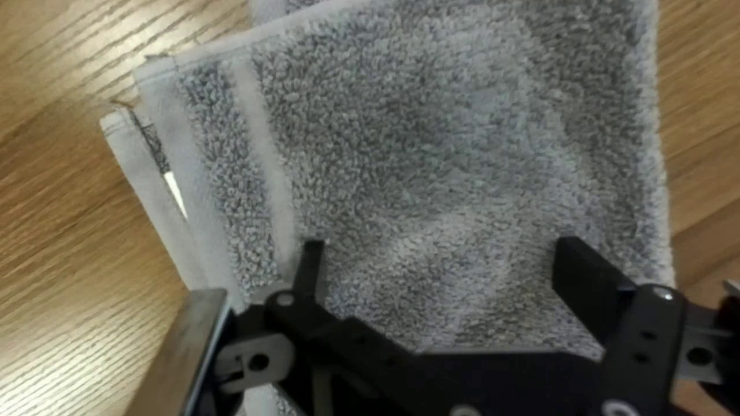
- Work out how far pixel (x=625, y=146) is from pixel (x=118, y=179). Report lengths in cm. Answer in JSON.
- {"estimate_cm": 20}
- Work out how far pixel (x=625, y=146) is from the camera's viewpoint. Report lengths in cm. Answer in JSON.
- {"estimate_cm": 16}
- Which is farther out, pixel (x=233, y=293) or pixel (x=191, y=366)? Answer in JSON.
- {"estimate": "pixel (x=233, y=293)"}
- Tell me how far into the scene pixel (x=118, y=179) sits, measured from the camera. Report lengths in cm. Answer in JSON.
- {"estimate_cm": 17}
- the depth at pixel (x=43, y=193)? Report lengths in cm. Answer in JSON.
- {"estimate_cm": 17}
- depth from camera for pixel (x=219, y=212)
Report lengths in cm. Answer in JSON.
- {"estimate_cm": 17}
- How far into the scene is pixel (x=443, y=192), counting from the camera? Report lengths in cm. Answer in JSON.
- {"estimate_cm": 17}
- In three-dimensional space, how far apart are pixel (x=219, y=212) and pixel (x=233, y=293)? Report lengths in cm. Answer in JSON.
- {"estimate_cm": 3}
